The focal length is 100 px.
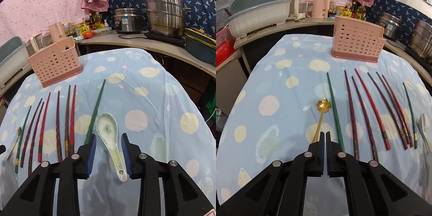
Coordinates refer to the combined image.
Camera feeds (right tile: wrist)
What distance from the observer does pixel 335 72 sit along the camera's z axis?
0.884 ft

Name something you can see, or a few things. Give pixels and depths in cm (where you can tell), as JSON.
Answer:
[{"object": "gold flower-shaped spoon", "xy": [324, 105], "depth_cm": 20.3}, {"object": "grey tub", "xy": [258, 16]}, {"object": "pink perforated holder", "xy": [358, 43], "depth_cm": 27.3}, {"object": "red basin", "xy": [218, 53]}]

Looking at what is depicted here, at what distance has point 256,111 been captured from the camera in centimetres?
17.6

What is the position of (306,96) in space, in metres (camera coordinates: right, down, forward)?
(-0.037, -0.025, 0.213)

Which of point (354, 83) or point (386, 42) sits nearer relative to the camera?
point (354, 83)

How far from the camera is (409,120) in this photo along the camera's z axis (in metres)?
0.201

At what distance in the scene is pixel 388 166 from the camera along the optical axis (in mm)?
138

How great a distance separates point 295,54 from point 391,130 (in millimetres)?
363

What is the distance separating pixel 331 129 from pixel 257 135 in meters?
0.134

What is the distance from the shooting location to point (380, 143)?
6.48 inches

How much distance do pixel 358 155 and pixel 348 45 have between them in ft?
1.031

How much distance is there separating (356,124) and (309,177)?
12.6 centimetres

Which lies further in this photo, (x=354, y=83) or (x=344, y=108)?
(x=354, y=83)

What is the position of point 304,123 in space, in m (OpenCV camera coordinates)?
(-0.034, 0.027, 0.178)

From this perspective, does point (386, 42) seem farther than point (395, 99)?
Yes

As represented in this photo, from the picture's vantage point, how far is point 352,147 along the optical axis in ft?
0.526

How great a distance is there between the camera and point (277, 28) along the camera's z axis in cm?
38.5

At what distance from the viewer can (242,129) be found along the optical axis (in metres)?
0.149
